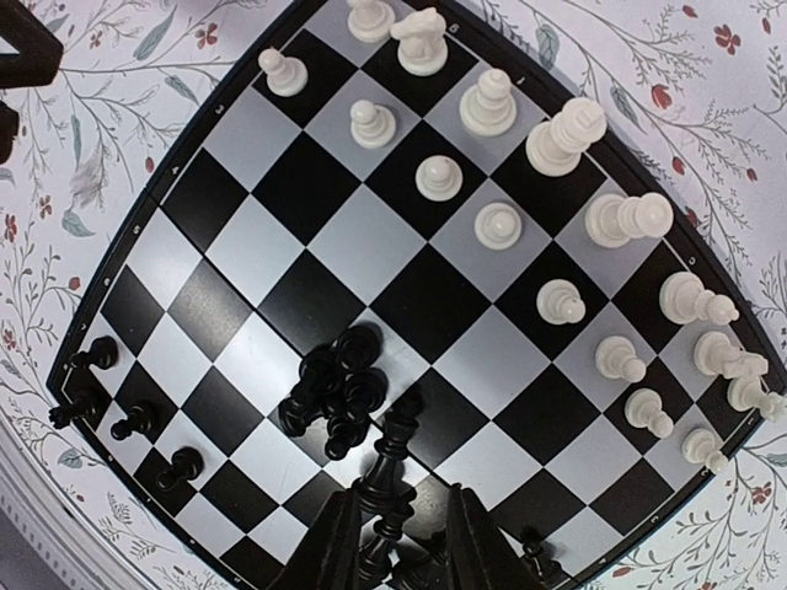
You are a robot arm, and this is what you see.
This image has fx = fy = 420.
In end-effector terms, how much left/right and up/down until the tool tip points at the board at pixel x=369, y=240?
a) left: 0.4 inches, then up: 1.6 inches b) left: 0.4 inches, then down: 1.6 inches
Answer:
a
if the hand moves 4 inches straight ahead, does it still fall short of the board
a) No b) Yes
Answer:
a
